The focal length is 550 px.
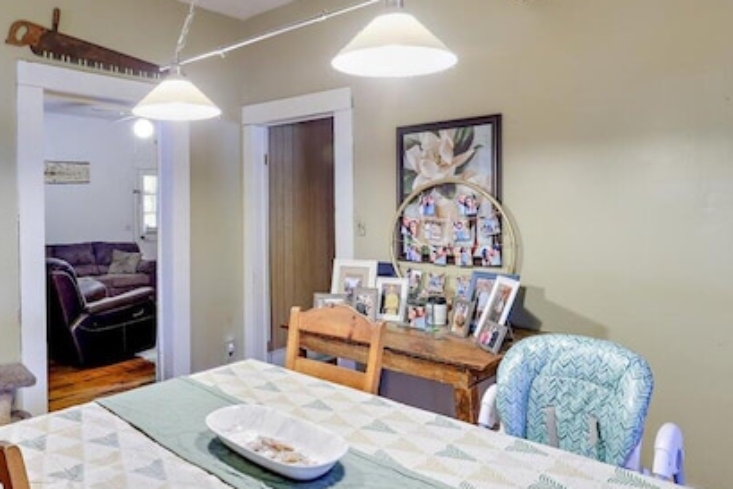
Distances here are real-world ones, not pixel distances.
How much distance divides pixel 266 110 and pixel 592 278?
227cm

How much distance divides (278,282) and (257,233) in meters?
0.49

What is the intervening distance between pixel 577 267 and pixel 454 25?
1.33 m

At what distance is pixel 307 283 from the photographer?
461cm

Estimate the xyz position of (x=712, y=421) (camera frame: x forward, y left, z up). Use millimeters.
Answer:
(2357, -1309, -677)

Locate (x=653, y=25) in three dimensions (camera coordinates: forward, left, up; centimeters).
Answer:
(233, -113, 88)

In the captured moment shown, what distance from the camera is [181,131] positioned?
347 centimetres

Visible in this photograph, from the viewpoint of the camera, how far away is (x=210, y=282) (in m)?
3.74

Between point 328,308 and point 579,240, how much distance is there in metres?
1.19

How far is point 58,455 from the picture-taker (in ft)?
4.29

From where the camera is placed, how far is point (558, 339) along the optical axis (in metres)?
1.87

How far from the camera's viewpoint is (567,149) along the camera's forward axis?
2.56 meters

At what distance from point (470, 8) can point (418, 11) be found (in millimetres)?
292

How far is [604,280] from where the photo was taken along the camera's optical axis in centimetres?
251

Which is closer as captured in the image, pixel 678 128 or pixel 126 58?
pixel 678 128

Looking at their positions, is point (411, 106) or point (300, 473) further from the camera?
point (411, 106)

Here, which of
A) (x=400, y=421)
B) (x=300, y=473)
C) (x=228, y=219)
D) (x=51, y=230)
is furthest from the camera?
(x=51, y=230)

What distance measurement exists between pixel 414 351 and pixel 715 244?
122 cm

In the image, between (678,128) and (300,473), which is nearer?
(300,473)

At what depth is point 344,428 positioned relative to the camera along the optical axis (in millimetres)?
1563

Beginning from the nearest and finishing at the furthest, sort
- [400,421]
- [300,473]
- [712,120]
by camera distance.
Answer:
1. [300,473]
2. [400,421]
3. [712,120]

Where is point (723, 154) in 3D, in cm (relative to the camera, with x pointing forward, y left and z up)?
(226, -132, 34)

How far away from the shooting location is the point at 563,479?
1341 millimetres
